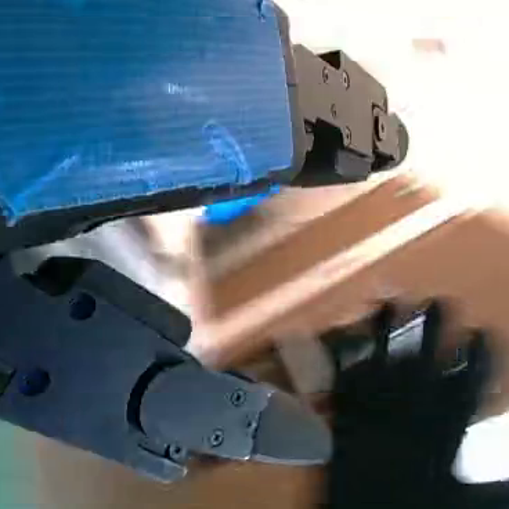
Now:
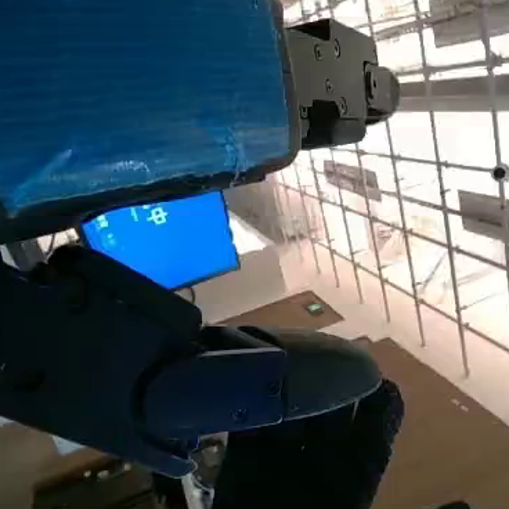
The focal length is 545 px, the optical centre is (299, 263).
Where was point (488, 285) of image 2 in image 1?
out of view
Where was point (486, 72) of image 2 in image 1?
out of view
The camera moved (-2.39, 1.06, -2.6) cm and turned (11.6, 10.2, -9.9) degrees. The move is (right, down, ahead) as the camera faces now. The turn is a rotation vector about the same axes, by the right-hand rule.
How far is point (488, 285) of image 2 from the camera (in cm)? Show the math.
Same point in image 1: out of view, so can't triangulate
Estimated depth ≈ 328.1 cm
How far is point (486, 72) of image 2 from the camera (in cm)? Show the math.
Same point in image 1: out of view, so can't triangulate
Estimated depth ≈ 270.3 cm
